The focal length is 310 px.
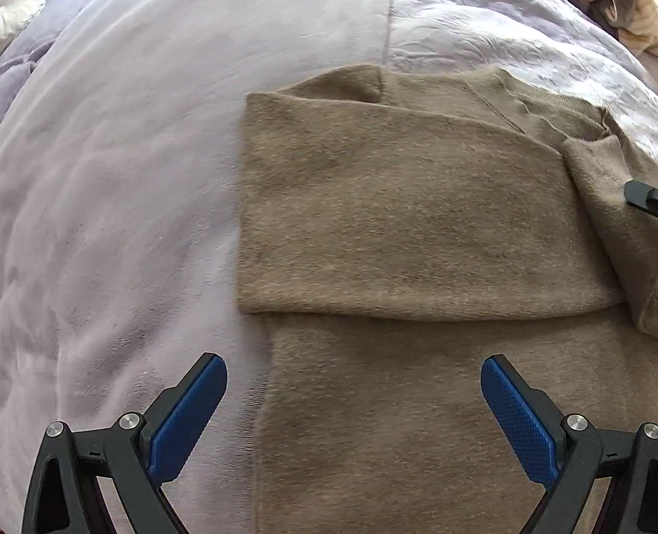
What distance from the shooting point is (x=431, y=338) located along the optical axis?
12.1 centimetres

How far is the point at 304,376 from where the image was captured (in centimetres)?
11.5

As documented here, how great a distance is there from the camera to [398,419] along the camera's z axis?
112 millimetres

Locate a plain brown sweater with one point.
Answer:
(400, 206)

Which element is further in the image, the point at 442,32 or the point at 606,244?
the point at 442,32

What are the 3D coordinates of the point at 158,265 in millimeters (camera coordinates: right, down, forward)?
(-84, -1, 135)

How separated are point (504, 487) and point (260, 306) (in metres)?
0.138

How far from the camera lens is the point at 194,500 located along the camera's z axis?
10.4 centimetres

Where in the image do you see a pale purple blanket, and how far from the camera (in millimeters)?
(126, 177), 150 millimeters

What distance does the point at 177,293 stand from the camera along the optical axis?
0.428 feet

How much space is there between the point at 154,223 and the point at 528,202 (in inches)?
7.56

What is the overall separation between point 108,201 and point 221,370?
12.7 cm

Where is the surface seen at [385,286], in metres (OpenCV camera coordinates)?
(0.022, 0.008, 0.121)

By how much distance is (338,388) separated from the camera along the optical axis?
0.115 meters

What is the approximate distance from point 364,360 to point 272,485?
0.223 ft

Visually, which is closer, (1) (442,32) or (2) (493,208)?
(2) (493,208)

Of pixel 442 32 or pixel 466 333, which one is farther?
pixel 442 32

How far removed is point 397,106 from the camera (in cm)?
15.3

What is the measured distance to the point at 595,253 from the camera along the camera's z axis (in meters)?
0.125
